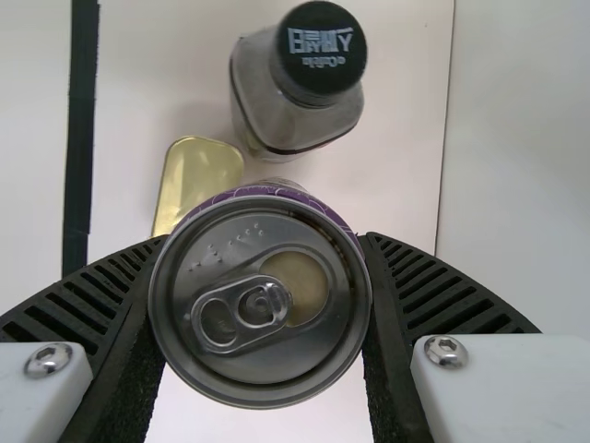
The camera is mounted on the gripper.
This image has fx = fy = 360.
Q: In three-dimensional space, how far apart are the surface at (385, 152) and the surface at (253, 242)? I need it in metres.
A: 0.262 metres
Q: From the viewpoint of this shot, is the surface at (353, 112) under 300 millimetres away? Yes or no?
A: yes
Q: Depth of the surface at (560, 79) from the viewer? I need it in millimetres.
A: 226 millimetres
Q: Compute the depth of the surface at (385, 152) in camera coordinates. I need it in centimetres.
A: 32.7 centimetres
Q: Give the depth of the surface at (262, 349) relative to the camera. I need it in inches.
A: 3.6 inches
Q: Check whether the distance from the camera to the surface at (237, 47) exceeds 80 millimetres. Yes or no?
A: yes
